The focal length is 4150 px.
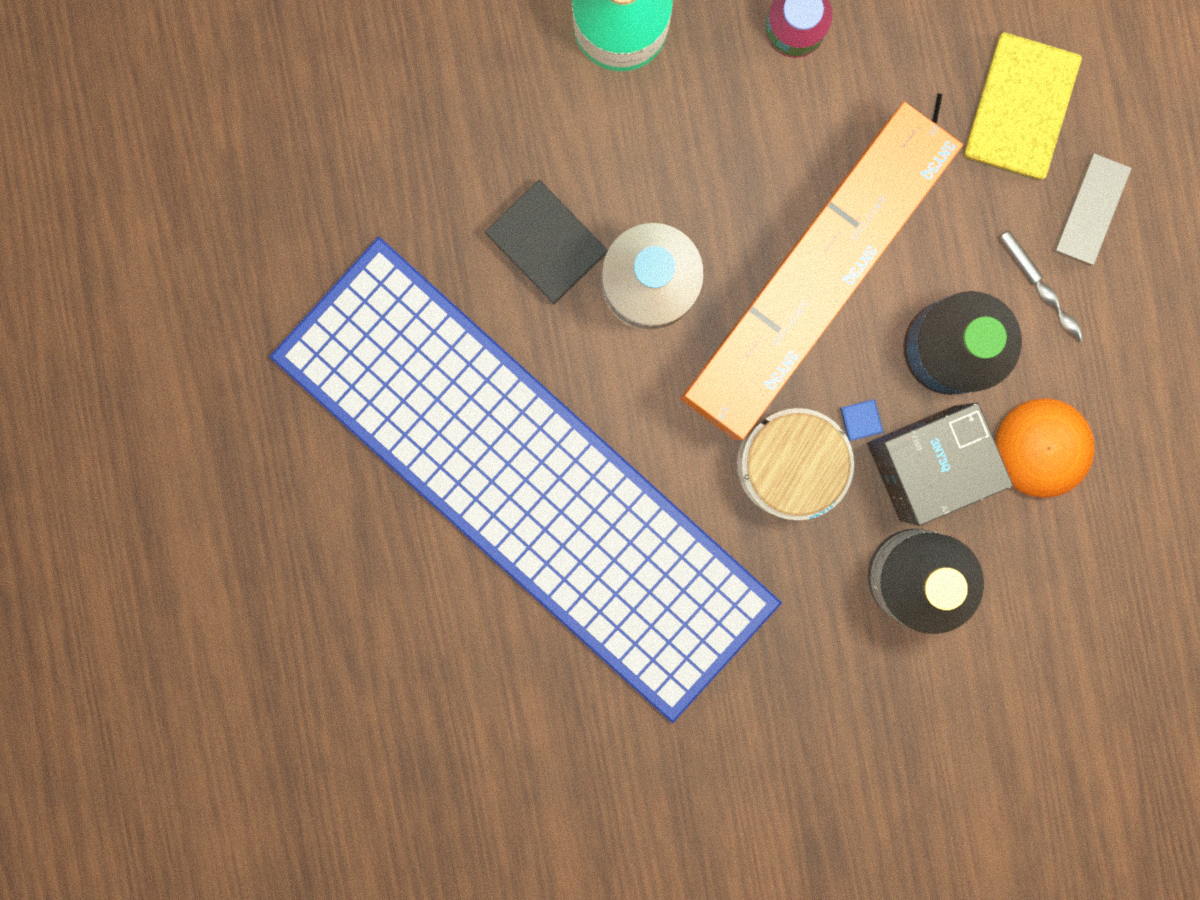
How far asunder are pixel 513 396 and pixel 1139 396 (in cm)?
50.0

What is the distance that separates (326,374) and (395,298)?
0.08 m

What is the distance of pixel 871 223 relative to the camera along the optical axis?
122.58 inches

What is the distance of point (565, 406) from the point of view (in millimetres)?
3297

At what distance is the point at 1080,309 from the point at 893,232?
26.0cm

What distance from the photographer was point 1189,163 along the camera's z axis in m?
3.31

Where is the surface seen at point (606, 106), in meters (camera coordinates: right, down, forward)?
(0.005, -0.274, 3.309)

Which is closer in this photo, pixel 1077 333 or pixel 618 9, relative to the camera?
pixel 618 9

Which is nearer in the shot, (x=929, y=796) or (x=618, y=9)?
(x=618, y=9)

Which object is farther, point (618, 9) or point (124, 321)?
point (124, 321)

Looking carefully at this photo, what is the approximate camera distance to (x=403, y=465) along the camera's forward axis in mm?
3296

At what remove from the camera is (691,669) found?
3.29 m

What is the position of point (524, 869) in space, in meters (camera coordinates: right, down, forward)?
(-0.060, 0.335, 3.310)

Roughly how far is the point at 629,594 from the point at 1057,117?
50.8 centimetres

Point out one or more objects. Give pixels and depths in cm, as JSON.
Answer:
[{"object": "block", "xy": [861, 420], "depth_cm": 328.2}, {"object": "sponge", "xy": [1022, 106], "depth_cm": 328.0}]

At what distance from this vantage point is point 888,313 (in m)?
3.31

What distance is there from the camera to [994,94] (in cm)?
328.0

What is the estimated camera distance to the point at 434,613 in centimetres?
331.0
